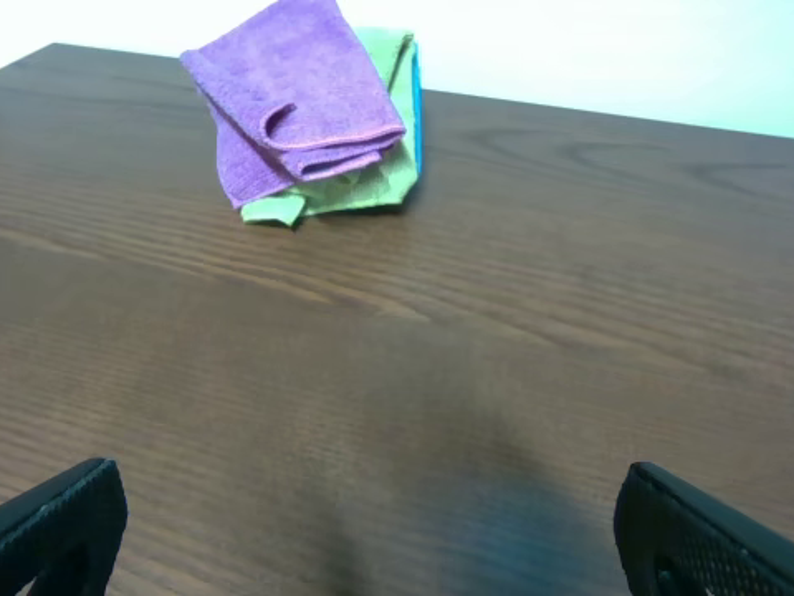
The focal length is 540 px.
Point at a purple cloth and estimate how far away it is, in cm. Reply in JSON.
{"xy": [308, 123], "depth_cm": 33.5}
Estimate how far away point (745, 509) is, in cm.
24.5
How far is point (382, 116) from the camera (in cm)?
34.3
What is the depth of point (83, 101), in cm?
53.7
